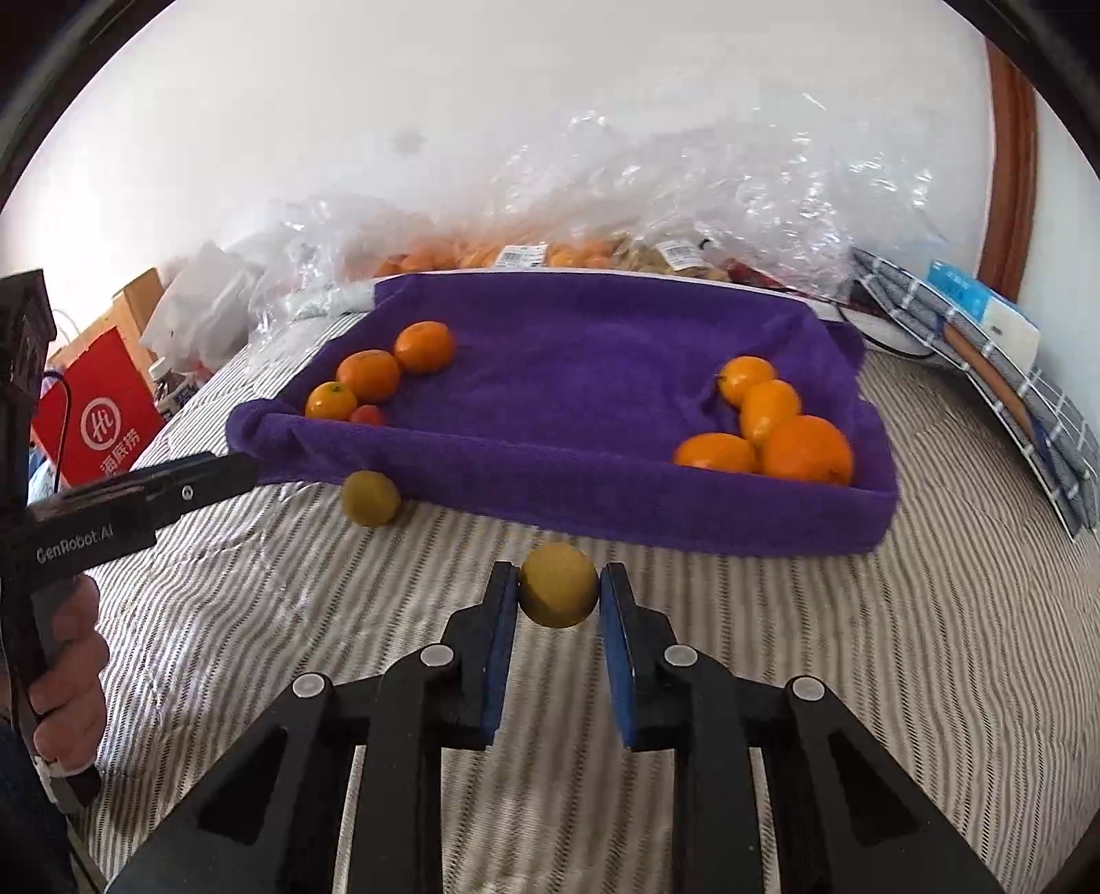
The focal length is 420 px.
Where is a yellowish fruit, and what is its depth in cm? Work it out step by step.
Location: (559, 585)
Edge pixels: (557, 541), (557, 628)
Span in pixels = 628 - 541 = 87 px
Actual span ≈ 2.6 cm
Depth = focal length · actual span / span in pixels = 420 · 2.6 / 87 = 12.6 cm
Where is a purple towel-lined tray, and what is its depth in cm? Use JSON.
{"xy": [619, 496], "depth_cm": 15.9}
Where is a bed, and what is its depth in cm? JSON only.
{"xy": [894, 654], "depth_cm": 11.9}
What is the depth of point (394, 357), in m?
0.263
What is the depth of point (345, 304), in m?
0.357
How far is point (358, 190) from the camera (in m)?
0.429
